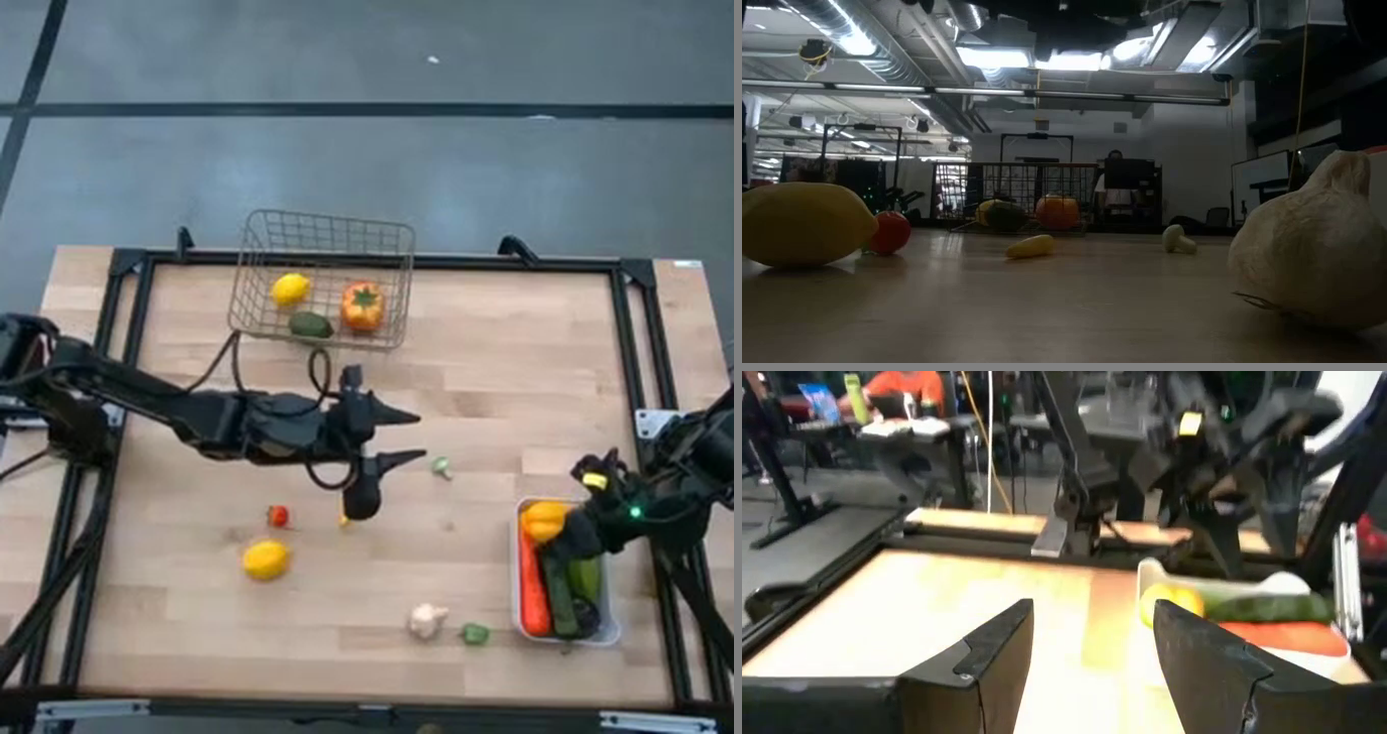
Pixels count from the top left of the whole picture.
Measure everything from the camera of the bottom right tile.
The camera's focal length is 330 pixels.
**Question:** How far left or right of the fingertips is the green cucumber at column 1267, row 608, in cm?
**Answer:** right 19.0 centimeters

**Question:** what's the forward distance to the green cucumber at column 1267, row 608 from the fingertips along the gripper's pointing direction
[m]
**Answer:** 0.193 meters

